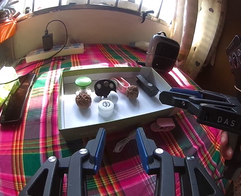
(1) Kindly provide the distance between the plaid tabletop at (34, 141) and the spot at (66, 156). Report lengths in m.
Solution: 0.065 m
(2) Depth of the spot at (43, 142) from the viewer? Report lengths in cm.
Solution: 12.5 cm
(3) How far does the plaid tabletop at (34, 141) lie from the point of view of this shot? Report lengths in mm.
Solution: 120 mm
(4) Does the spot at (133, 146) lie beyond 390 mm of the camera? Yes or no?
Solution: no
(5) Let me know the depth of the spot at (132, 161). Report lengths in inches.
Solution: 5.4 in
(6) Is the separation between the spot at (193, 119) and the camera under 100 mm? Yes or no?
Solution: no
